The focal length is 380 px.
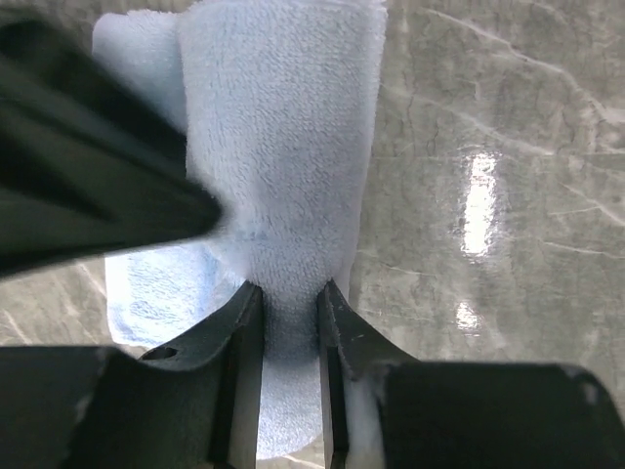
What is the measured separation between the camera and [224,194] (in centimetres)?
13.0

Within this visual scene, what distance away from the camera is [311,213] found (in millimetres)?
134

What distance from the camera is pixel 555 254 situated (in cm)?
16.2

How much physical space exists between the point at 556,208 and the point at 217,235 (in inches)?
5.38

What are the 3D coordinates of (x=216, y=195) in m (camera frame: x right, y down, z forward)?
(-0.032, -0.014, 0.129)

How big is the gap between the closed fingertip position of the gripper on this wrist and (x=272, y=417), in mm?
56

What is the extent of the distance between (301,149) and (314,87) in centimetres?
2.0

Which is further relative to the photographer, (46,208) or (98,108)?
(98,108)

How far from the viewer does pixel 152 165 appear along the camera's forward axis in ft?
0.364

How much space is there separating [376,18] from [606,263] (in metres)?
0.137

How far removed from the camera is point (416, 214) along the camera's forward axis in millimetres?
167

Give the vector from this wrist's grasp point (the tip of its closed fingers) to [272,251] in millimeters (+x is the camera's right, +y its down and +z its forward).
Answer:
(-7, -13, -15)

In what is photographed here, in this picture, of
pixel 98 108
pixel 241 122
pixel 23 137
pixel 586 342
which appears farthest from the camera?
pixel 586 342

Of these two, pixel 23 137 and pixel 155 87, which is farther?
pixel 155 87

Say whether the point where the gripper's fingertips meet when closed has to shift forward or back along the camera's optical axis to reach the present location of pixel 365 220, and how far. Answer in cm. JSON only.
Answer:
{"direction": "forward", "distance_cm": 2.3}

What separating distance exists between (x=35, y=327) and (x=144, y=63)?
6.84 inches

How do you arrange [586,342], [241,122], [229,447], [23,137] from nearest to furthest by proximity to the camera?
[229,447] < [23,137] < [241,122] < [586,342]

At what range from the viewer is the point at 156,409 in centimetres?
4.1

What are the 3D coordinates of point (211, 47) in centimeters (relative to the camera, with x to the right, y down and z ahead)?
(-3.2, -6.1, 12.1)

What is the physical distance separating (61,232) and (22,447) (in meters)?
0.097

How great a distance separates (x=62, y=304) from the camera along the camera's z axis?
217 millimetres

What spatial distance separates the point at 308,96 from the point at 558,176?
0.107m

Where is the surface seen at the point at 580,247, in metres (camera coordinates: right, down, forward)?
(0.113, 0.005, 0.159)

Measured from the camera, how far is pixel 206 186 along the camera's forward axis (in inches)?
5.12

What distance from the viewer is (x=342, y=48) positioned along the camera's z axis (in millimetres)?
122

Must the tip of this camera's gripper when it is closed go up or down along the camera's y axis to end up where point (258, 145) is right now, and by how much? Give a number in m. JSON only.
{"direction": "up", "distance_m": 0.048}
